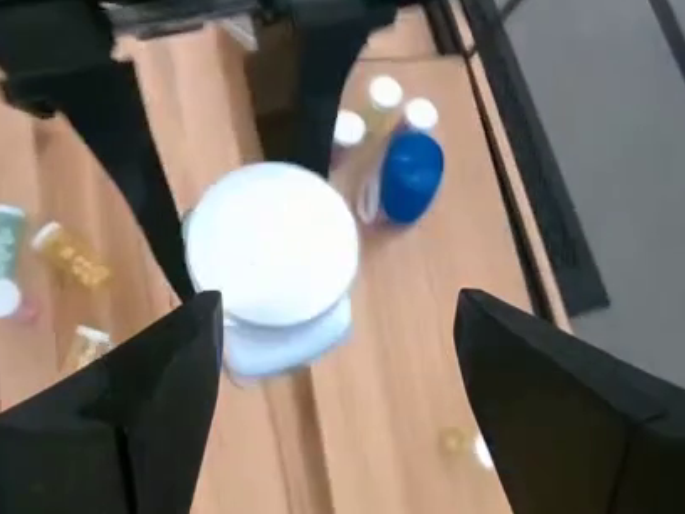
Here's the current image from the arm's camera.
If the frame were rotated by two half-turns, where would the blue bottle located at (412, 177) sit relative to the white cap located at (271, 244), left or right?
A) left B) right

B

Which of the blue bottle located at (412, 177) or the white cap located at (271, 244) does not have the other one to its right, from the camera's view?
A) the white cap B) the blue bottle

B

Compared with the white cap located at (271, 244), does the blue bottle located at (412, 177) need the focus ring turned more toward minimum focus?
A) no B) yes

A

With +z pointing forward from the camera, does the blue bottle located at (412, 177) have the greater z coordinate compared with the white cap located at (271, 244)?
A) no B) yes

B

